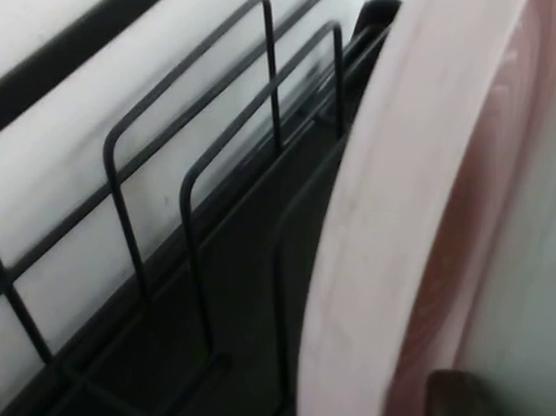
**Is it more than 0.047 metres from the camera to the pink plate located at (400, 235)?**
Yes.

**what is distance of the spot at pixel (232, 347) to the camera**
About 0.273 metres.

**How much more remote from the camera is the spot at pixel (98, 130) than the spot at pixel (395, 390)?**
0.110 metres farther.

**Which has more distance from the camera: the spot at pixel (176, 338) or the spot at pixel (373, 261)?**
The spot at pixel (176, 338) is the more distant one.

**What is the direct line distance between the spot at pixel (255, 122) and the pink plate located at (400, 235)?**
roughly 0.196 metres

**Let me know the depth of the spot at pixel (255, 122).**
Depth: 0.302 metres.

